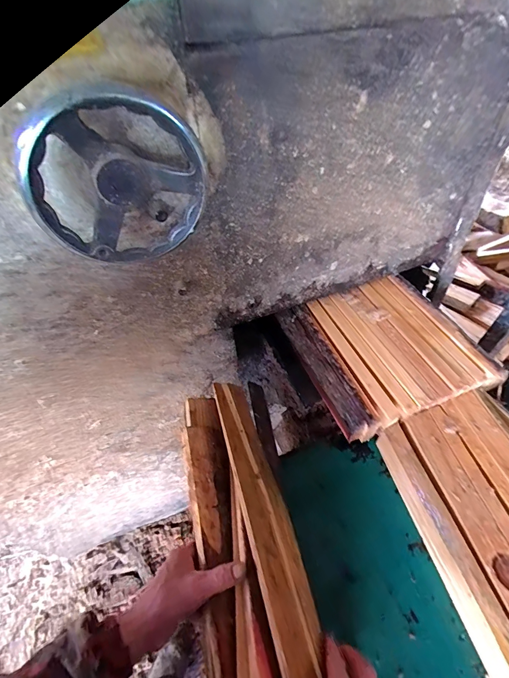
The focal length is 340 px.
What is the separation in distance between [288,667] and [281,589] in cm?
6.4

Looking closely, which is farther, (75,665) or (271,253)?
(271,253)

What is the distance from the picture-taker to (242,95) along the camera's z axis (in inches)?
13.67

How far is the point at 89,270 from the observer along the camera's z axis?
1.369ft

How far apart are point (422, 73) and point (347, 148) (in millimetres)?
108

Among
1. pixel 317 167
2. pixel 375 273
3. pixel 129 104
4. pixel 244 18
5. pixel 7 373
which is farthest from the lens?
pixel 375 273

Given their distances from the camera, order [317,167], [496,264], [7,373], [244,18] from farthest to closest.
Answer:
[496,264]
[7,373]
[317,167]
[244,18]

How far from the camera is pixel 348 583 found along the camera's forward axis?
0.444 metres

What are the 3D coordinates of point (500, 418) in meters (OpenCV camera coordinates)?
(0.370, 0.120, 0.507)

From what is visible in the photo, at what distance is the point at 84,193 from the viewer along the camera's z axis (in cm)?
35.7

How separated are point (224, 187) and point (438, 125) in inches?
11.94

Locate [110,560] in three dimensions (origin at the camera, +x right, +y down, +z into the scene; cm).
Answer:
(-46.9, 72.2, 110.1)

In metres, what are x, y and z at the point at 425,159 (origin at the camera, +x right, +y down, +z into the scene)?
(0.246, -0.258, 0.485)

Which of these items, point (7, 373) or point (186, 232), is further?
point (7, 373)

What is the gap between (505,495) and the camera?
0.437 meters

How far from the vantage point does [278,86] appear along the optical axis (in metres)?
0.351

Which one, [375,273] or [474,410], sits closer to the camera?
[474,410]

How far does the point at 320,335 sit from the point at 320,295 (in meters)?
0.079

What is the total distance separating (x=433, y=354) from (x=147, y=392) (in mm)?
505

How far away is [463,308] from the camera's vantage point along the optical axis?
1.031 m

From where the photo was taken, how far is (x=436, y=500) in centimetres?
44.7

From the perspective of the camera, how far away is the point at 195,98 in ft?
1.089

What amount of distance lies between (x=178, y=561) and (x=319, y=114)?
1.829 ft
